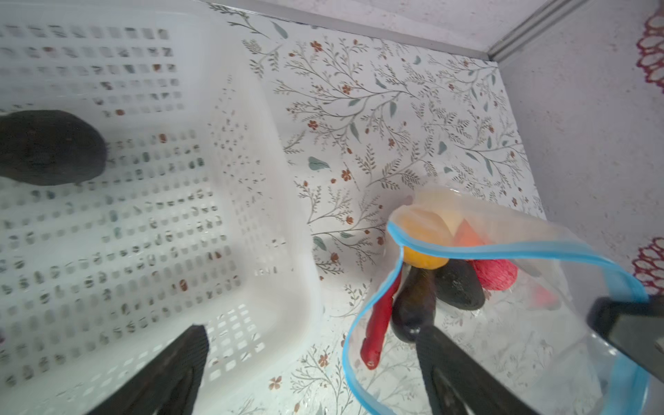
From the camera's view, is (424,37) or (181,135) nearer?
(181,135)

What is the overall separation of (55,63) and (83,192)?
0.100 metres

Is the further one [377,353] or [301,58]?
[301,58]

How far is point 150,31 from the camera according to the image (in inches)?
7.09

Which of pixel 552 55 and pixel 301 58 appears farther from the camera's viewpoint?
pixel 552 55

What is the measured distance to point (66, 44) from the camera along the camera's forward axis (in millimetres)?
165

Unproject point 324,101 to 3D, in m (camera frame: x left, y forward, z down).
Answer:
(-0.018, 0.344, -0.145)

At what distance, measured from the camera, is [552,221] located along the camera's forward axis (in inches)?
21.59

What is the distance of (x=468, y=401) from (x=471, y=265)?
32.4 centimetres

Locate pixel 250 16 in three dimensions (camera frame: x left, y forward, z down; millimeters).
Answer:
(85, 325, -249)

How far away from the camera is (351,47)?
1.268 ft

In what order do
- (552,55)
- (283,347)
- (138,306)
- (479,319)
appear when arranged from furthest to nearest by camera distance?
(552,55), (479,319), (138,306), (283,347)

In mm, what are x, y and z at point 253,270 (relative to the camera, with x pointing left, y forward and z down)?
(61, 244, 64)

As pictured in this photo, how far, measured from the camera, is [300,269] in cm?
17.6

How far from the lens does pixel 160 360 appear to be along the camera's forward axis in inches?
2.79

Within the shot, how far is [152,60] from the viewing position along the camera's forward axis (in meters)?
0.198

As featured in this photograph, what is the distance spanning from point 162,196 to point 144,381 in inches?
8.36

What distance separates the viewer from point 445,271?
308 mm

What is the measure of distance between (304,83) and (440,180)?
276 mm

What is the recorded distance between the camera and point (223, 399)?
14.2cm

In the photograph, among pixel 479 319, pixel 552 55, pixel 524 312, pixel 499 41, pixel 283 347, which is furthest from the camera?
pixel 499 41

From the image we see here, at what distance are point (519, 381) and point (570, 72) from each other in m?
0.591

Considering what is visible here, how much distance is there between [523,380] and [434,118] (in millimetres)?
448
